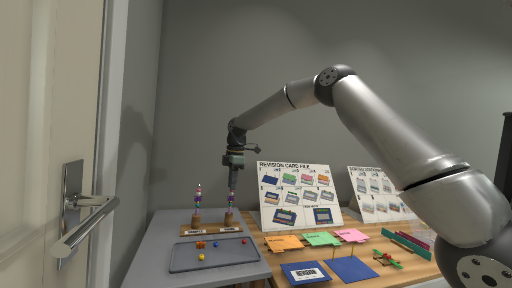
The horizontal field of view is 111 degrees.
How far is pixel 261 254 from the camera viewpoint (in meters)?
0.556

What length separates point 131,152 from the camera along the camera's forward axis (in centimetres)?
50.6

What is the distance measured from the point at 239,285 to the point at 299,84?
96.3 centimetres

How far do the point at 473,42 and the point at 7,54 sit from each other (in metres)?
2.444

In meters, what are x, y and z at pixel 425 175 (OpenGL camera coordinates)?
(0.243, -0.045, -0.257)

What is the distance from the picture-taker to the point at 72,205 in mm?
254

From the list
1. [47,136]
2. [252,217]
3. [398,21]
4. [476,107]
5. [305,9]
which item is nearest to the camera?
[47,136]

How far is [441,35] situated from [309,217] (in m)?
1.639

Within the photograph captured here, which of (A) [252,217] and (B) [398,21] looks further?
(B) [398,21]

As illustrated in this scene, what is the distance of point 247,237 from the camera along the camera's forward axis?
62.9cm

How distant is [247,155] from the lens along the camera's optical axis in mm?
893

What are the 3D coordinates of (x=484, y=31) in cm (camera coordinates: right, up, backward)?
(186.7, 91.9, -146.8)

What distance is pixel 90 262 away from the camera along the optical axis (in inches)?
13.15

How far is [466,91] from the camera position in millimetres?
1455

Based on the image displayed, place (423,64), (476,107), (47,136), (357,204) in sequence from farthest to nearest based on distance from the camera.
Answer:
(476,107) → (423,64) → (357,204) → (47,136)

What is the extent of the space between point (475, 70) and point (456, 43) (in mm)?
339

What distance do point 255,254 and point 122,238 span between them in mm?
378

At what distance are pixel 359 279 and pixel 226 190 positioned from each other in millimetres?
590

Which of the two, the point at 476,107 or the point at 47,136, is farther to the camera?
the point at 476,107

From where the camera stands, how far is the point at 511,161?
0.297m

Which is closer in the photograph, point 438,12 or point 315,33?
point 315,33

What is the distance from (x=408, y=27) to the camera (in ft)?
3.882

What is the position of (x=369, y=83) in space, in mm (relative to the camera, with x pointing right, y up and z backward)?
(703, 375, -1113)
